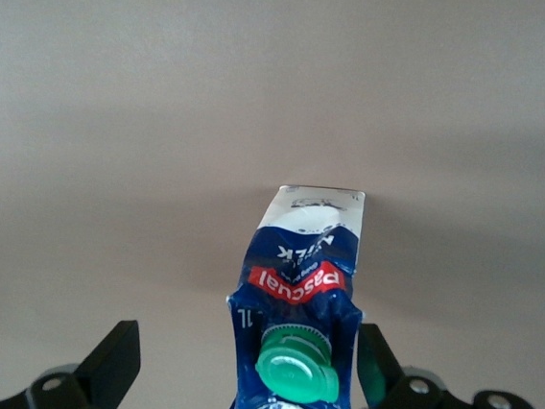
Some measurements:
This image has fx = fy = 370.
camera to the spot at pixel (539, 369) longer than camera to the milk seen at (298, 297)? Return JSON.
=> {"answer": true}
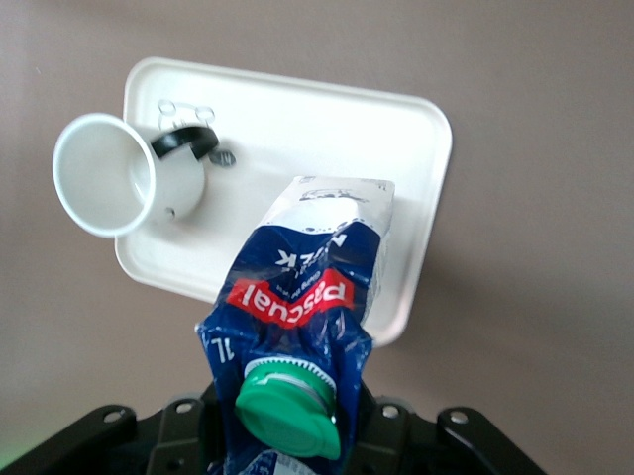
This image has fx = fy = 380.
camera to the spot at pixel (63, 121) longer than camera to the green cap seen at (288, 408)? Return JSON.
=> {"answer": true}
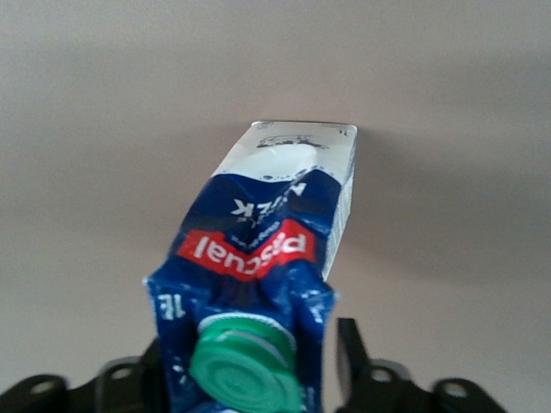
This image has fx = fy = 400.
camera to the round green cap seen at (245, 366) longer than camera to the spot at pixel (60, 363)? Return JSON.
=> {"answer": false}
